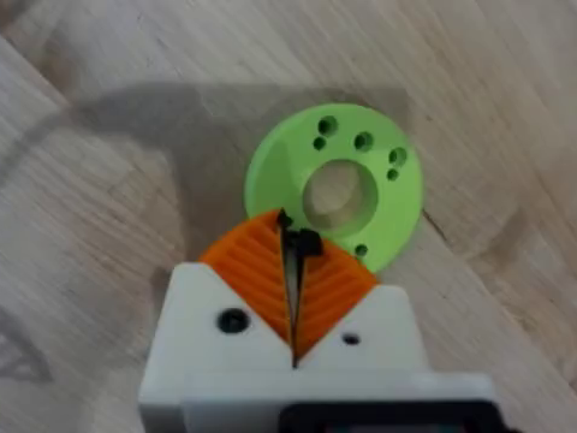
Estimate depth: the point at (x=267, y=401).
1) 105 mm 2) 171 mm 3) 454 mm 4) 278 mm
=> 1) 105 mm
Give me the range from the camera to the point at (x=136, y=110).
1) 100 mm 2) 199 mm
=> 2) 199 mm
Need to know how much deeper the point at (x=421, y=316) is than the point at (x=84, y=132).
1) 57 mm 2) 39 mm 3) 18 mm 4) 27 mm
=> 1) 57 mm
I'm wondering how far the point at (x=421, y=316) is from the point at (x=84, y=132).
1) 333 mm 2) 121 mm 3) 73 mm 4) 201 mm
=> 4) 201 mm
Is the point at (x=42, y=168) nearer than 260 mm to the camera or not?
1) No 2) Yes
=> 2) Yes
